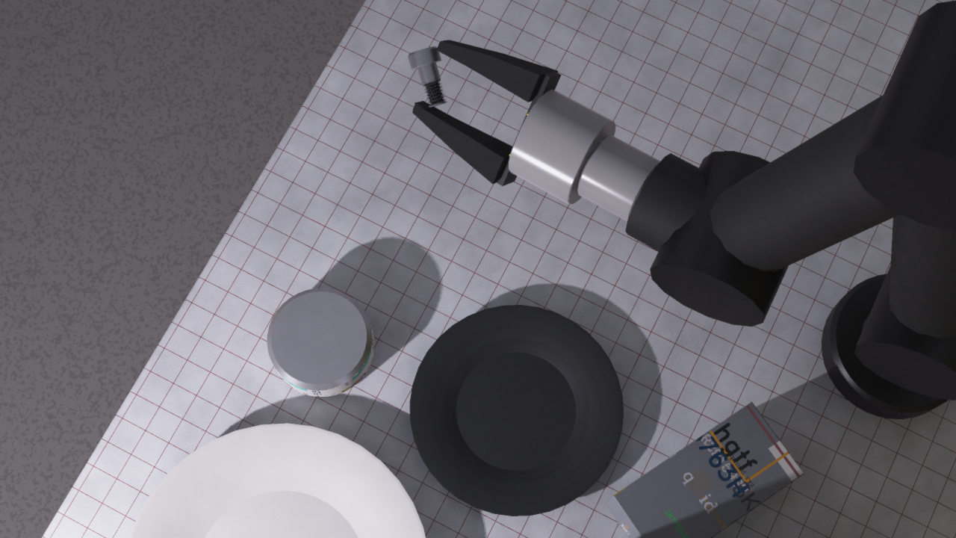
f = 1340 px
When the bolt seen at x=429, y=73 and pixel x=101, y=428 are compared by distance to the camera, the closer is the bolt seen at x=429, y=73.
When pixel x=927, y=180 and the plate seen at x=516, y=410 are compared by distance to the camera, the closer is pixel x=927, y=180.
When pixel x=63, y=211 and pixel x=478, y=498 are compared by distance to the camera, the closer is pixel x=478, y=498.
The distance from the plate seen at x=516, y=410 to the can seen at x=320, y=342 is 0.168m.
